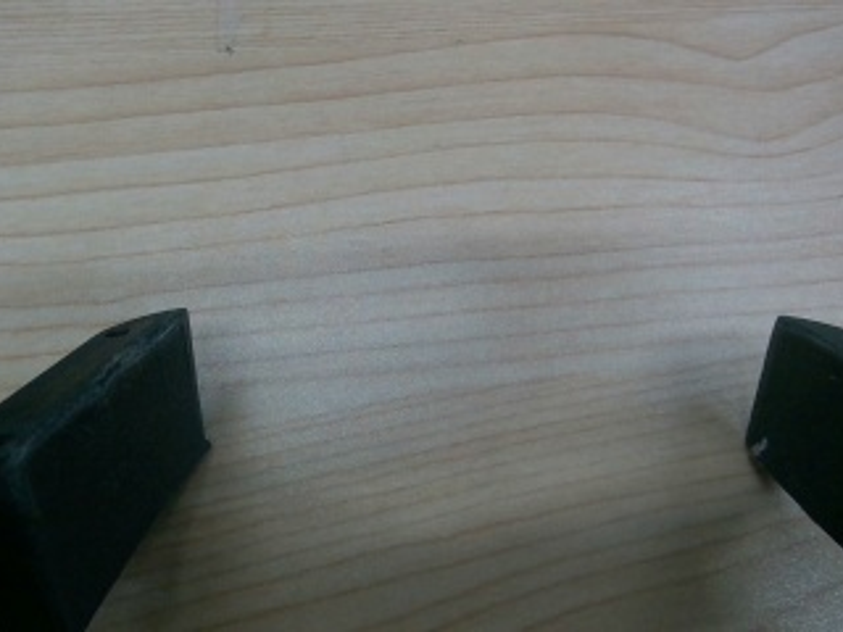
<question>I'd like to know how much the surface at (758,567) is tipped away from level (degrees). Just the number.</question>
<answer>0</answer>
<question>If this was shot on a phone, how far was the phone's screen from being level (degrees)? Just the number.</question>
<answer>24</answer>
